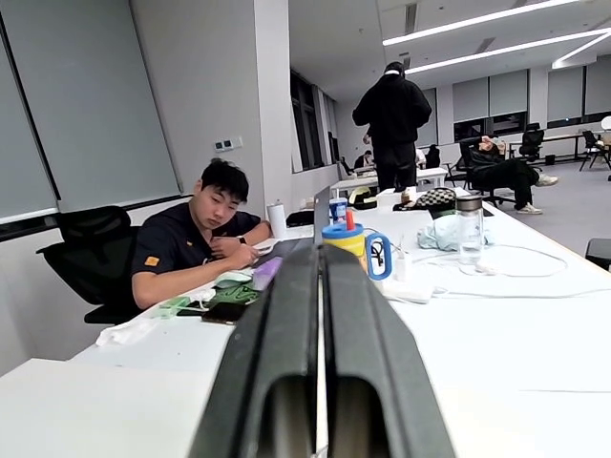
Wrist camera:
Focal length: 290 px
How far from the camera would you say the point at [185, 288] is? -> about 91.1 centimetres
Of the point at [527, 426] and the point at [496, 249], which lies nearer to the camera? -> the point at [527, 426]
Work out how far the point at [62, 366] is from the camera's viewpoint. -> about 61.4 centimetres
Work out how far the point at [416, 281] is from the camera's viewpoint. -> about 68.8 centimetres
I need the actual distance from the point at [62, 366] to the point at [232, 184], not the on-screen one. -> about 71.6 centimetres
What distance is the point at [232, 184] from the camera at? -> about 108.9 centimetres
